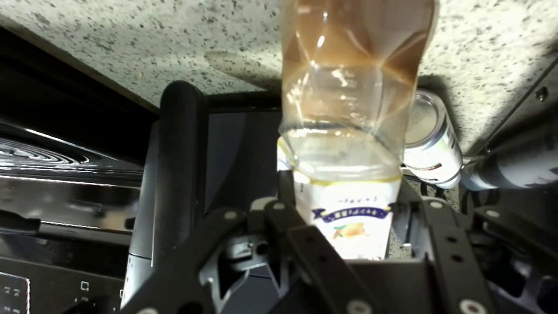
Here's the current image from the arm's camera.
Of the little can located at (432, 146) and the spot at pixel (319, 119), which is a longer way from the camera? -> the little can located at (432, 146)
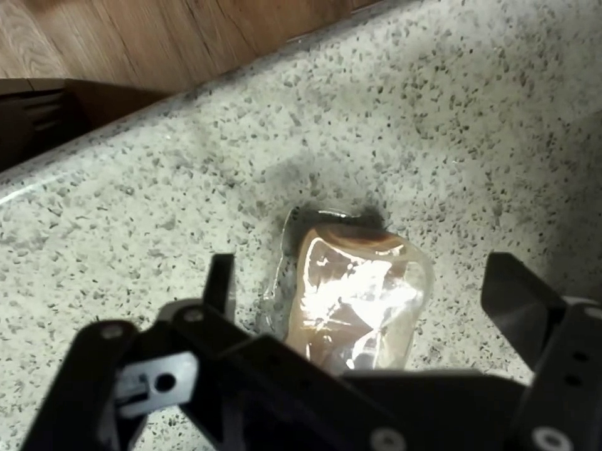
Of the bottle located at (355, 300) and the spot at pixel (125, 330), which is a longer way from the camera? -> the bottle located at (355, 300)
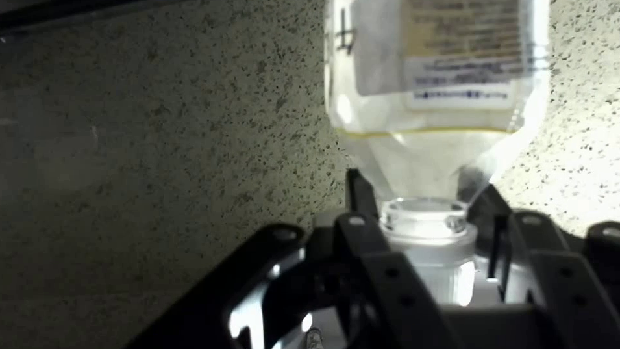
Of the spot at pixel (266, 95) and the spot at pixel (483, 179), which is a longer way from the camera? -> the spot at pixel (266, 95)
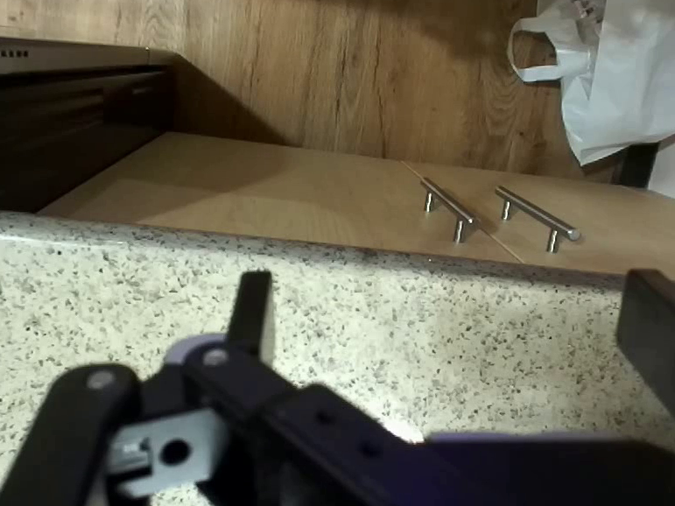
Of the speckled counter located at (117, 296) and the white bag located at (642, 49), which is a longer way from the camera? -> the white bag
